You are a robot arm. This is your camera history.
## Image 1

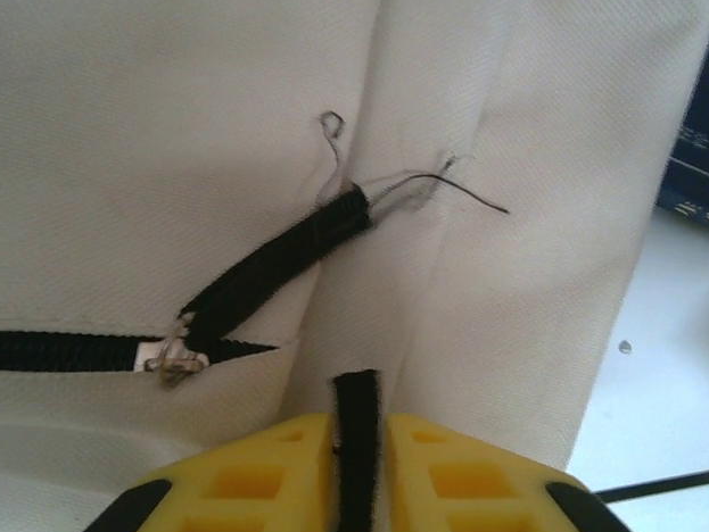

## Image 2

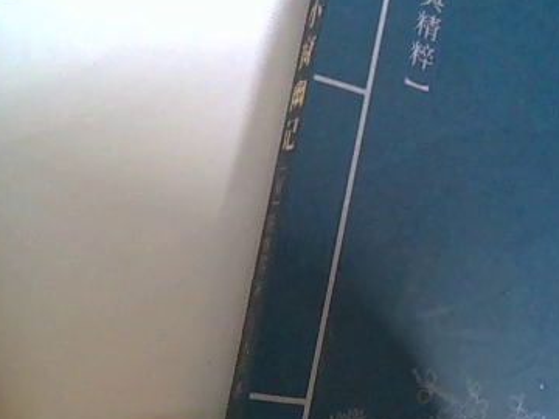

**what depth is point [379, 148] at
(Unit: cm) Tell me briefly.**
From the lens, point [379, 148] is about 9.7 cm away.

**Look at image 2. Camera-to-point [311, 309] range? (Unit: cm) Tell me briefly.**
From where the picture was taken, point [311, 309] is about 9.3 cm away.

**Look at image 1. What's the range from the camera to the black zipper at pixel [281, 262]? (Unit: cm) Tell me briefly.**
The z-distance from the camera to the black zipper at pixel [281, 262] is 9.0 cm.

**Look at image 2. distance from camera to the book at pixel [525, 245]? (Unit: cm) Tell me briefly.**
Measured from the camera, the book at pixel [525, 245] is 10.6 cm away.

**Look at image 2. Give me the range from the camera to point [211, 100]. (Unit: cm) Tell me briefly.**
Point [211, 100] sits 9.9 cm from the camera.

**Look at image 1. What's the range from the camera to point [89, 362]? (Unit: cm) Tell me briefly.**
The distance between the lens and point [89, 362] is 9.3 cm.

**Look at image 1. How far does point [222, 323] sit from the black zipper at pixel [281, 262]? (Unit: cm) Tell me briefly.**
The distance from the black zipper at pixel [281, 262] to point [222, 323] is 2.1 cm.

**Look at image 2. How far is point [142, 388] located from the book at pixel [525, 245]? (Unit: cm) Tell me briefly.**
The estimated distance from the book at pixel [525, 245] to point [142, 388] is 6.9 cm.

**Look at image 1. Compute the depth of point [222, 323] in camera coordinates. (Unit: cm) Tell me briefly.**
Relative to the camera, point [222, 323] sits at a depth of 9.8 cm.

